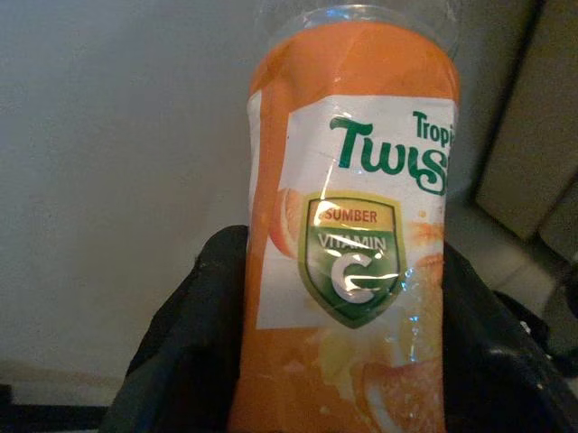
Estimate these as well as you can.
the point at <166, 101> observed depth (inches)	11
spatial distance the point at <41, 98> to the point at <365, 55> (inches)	9
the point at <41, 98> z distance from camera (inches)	9
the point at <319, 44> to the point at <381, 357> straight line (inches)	2
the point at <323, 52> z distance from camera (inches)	3
